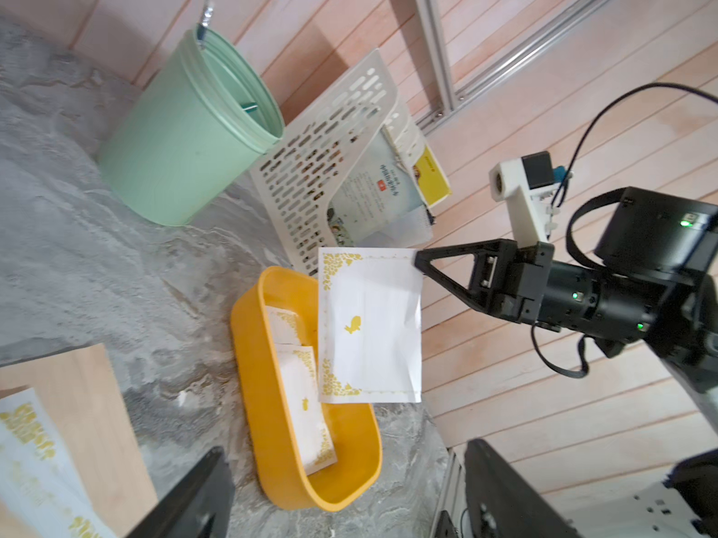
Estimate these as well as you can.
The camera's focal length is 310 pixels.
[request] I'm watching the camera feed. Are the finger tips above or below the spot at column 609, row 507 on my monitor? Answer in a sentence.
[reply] The finger tips appear above the spot at column 609, row 507 in the picture.
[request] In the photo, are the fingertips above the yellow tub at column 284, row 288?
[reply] No.
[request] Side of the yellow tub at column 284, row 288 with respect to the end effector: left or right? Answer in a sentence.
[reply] The lateral correction needed for the yellow tub is to the left.
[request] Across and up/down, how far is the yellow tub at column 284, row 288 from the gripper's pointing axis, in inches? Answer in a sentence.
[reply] The sideways and vertical offset from the gripper's axis to the yellow tub at column 284, row 288 is 3 in left and 4 in down.
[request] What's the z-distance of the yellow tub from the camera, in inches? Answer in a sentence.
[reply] The estimated depth of the yellow tub from the camera is 15 in.
